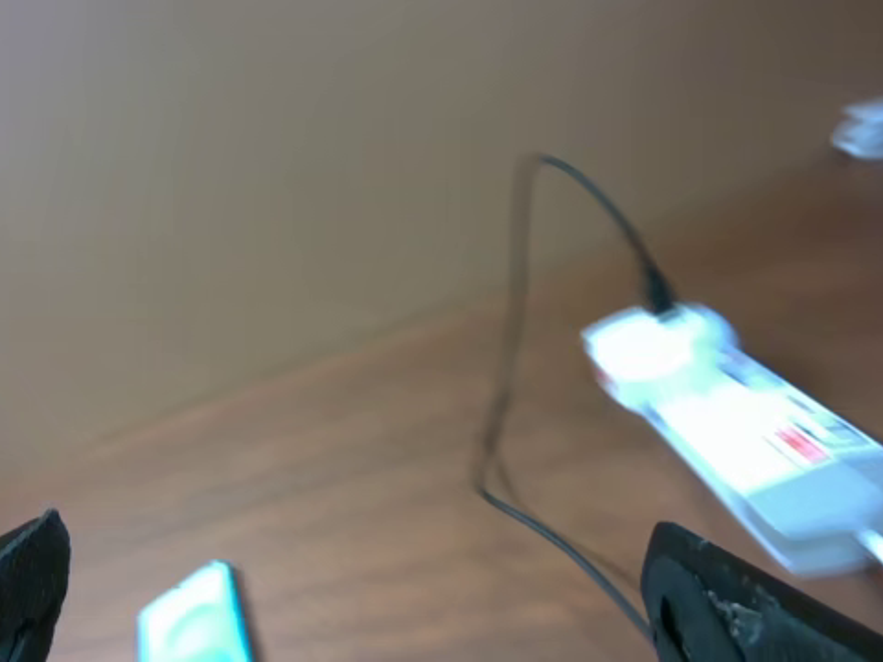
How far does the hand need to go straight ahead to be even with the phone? 7.8 inches
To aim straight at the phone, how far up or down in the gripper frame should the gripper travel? down: 10.3 inches
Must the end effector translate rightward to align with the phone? no
